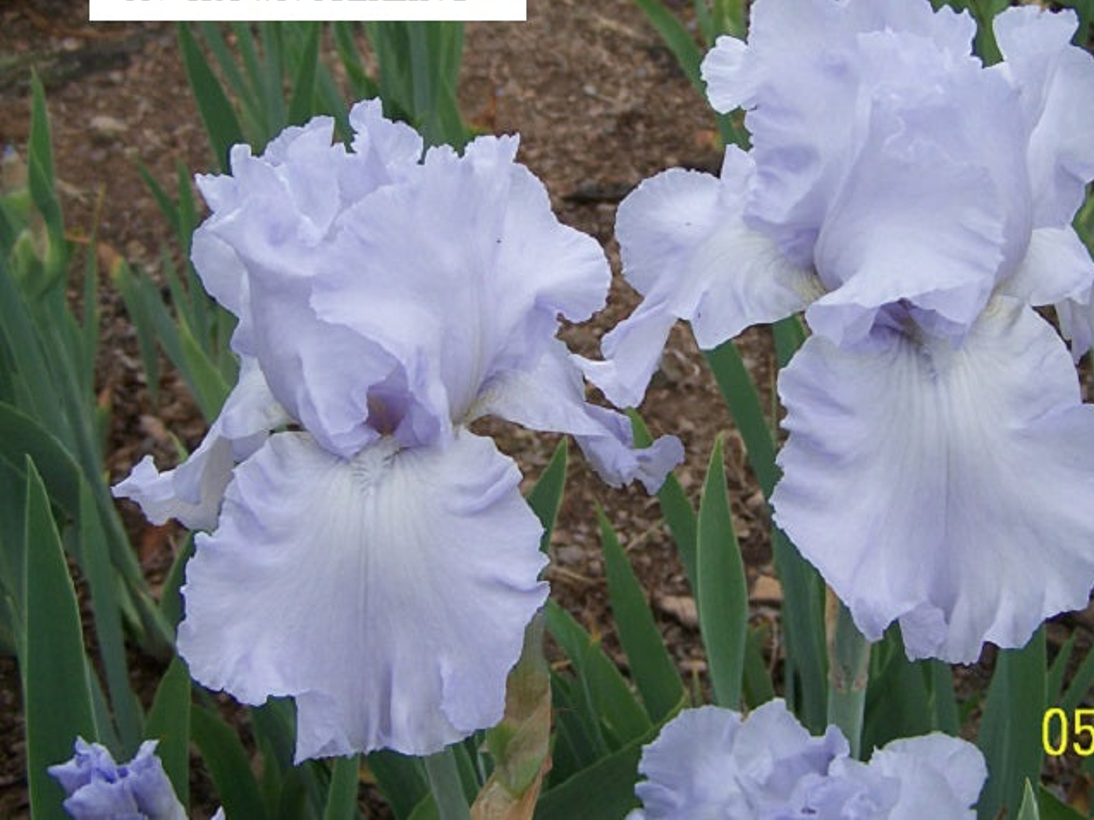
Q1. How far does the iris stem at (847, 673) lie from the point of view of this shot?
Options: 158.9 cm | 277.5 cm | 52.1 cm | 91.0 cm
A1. 52.1 cm

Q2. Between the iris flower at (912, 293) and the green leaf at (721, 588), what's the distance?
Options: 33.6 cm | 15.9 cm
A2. 15.9 cm

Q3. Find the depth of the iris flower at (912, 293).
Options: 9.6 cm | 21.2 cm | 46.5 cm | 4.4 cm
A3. 46.5 cm

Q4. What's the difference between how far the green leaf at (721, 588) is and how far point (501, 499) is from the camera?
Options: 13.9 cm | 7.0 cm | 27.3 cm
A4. 13.9 cm

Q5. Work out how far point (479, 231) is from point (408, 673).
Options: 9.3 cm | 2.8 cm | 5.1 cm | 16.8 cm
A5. 9.3 cm

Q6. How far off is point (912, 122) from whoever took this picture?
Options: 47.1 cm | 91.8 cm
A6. 47.1 cm

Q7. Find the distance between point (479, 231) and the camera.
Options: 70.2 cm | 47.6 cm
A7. 47.6 cm

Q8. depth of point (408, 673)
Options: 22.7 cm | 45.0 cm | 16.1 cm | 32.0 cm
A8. 45.0 cm

